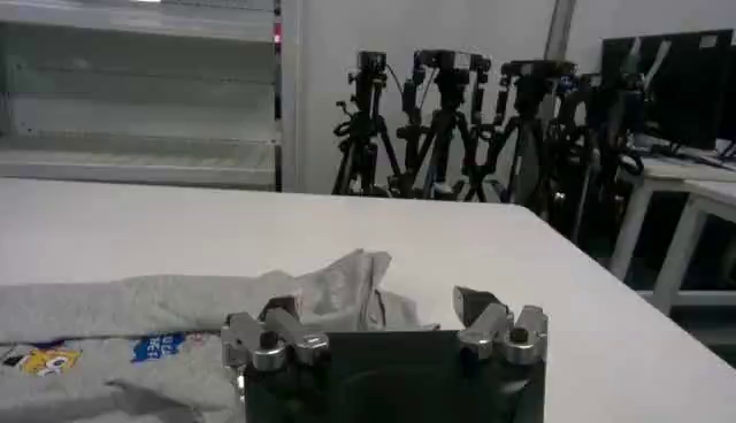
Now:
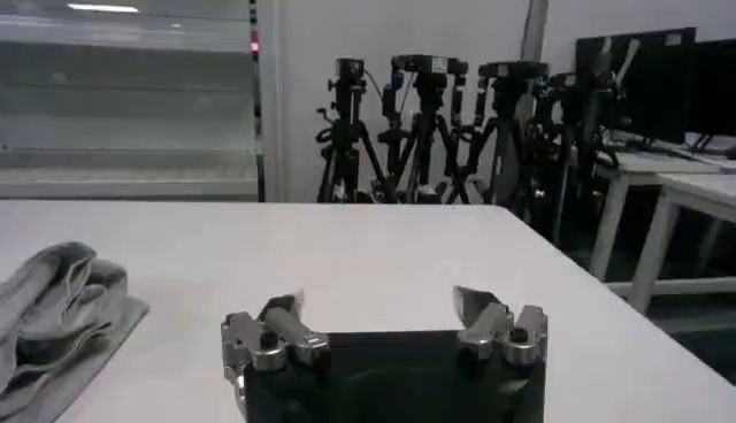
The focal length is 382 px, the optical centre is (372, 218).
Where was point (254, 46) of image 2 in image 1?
[277, 38]
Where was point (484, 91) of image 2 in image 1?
[506, 89]
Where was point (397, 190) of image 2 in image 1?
[413, 187]
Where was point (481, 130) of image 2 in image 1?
[501, 129]
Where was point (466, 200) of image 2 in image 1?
[483, 199]
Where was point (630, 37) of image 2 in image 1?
[661, 38]
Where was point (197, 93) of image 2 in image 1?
[218, 82]
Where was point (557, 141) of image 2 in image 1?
[579, 143]
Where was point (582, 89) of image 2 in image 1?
[608, 90]
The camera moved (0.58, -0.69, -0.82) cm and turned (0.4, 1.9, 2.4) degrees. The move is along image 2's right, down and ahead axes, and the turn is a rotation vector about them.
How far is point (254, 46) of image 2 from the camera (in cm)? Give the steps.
Same point in image 1: (277, 38)
Lens distortion: small
Corrected for the turn = (277, 38) rotated by (-0.4, -1.9, -2.4) degrees = (256, 44)
Disparity in x = 256 − 254 = 2 px, too small to triangulate
Depth by eye ≈ 84.9 cm
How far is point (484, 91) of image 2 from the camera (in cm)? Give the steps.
Same point in image 1: (506, 89)
Lens distortion: small
Corrected for the turn = (506, 89) rotated by (-0.4, -1.9, -2.4) degrees = (486, 88)
Disparity in y = 88 − 91 = -3 px, too small to triangulate
Depth by eye ≈ 139.6 cm
